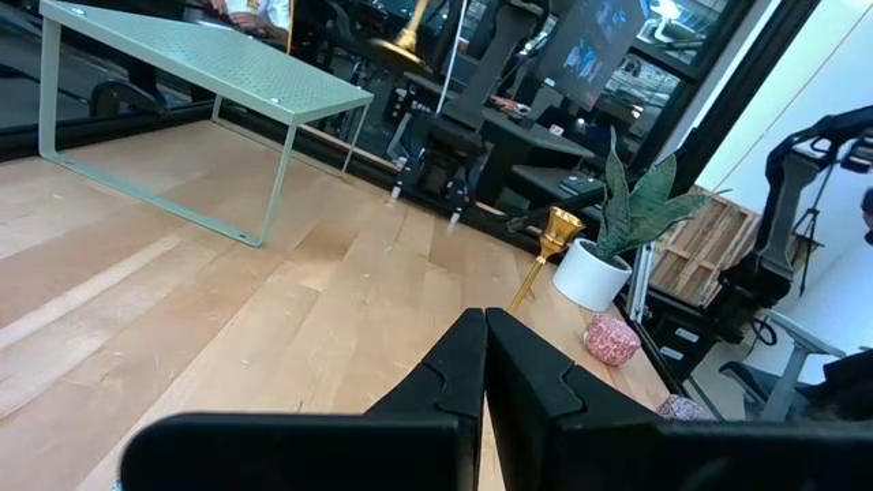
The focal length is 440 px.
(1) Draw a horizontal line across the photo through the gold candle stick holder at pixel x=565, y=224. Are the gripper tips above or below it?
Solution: The gripper tips appear below the gold candle stick holder at pixel x=565, y=224 in the photo.
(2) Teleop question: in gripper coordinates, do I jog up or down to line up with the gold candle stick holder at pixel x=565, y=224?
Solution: You'd move down.
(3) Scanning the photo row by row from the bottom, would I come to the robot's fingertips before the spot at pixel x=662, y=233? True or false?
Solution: True.
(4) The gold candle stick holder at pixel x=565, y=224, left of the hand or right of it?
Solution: Right, judging by the image.
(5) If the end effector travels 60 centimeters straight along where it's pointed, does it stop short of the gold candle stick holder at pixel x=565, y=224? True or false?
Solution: False
